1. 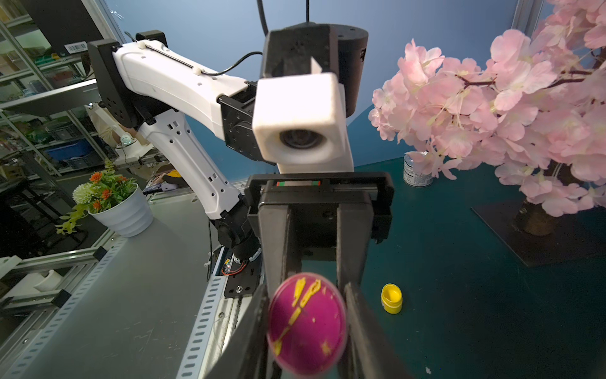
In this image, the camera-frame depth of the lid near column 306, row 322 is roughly 79 millimetres.
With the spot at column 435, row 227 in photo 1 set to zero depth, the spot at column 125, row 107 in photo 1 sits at -166 millimetres.
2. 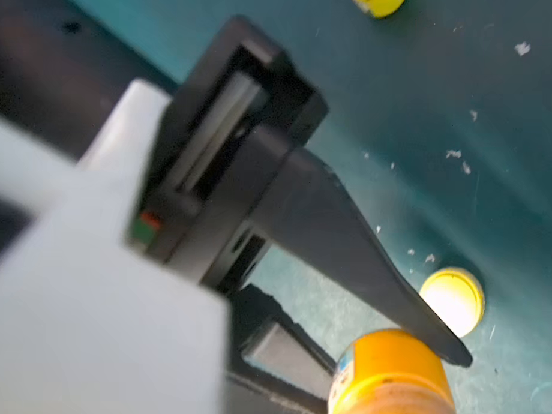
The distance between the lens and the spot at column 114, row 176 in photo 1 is 627 millimetres.
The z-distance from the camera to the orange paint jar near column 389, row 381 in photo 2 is 89 millimetres.
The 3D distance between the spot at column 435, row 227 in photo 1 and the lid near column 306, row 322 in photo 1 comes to 494 millimetres.
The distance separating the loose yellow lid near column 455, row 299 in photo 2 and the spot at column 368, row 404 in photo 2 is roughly 124 millimetres.
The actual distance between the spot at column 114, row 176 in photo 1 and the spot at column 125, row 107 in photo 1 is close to 450 millimetres.
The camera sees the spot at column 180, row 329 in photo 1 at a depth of 413 millimetres.
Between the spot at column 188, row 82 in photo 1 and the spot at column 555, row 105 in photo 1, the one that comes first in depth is the spot at column 555, row 105 in photo 1.
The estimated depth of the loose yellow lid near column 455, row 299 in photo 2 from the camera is 187 millimetres.
